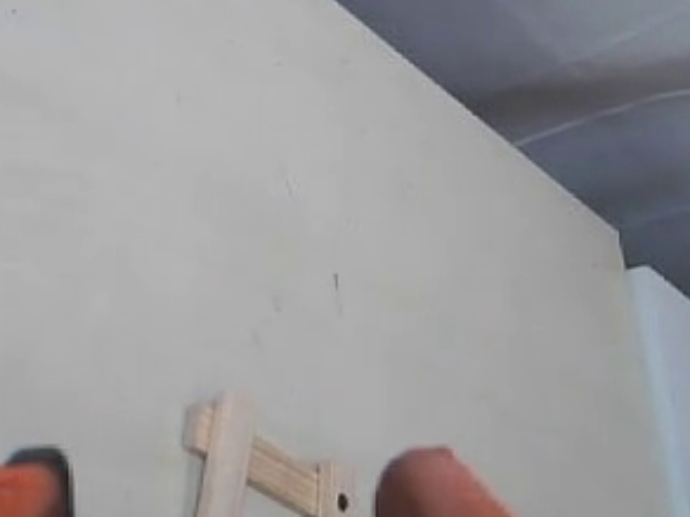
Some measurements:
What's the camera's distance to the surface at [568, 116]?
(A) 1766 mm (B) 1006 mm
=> (B)
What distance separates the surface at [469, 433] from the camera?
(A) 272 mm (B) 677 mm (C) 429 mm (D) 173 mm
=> (B)
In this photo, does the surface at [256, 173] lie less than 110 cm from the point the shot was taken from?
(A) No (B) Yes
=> (B)
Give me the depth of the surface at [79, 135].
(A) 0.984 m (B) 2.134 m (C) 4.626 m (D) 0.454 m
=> (D)
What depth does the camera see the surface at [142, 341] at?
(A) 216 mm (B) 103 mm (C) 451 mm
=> (C)
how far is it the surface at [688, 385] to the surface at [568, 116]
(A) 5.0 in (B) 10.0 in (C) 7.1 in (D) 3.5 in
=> (B)
